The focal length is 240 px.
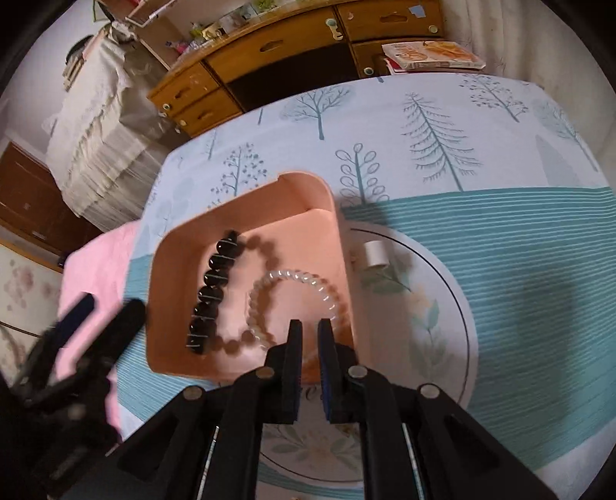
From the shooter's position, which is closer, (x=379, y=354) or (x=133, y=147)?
(x=379, y=354)

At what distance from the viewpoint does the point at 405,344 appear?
0.134m

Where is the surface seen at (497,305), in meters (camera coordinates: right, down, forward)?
(0.124, 0.027, 0.117)

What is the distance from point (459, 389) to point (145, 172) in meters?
1.462

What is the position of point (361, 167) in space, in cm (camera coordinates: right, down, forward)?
(4.5, -8.4, 18.8)

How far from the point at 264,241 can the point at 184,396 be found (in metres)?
0.148

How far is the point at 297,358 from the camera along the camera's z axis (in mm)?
90

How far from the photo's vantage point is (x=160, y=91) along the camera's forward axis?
63.6 cm

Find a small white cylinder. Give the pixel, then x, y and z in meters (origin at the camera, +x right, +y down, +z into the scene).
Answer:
(375, 253), at (0.040, -0.007, 0.136)

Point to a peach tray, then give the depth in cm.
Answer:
(173, 269), 19.9 cm

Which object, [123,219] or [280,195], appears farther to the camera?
[123,219]

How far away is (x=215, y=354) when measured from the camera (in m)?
0.181

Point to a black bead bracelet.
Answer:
(210, 296)

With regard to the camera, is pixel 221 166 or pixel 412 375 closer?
pixel 412 375

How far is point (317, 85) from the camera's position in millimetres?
733

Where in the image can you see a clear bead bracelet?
[309, 280]

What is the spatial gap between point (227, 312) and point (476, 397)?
200 mm

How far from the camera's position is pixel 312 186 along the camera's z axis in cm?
15.5

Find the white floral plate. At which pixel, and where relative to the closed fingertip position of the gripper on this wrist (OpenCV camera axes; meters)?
(442, 307), offset (0.085, -0.009, 0.003)

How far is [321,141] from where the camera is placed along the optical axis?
0.215 m

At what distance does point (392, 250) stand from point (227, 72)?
3.030ft

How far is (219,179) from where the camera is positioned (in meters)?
0.257
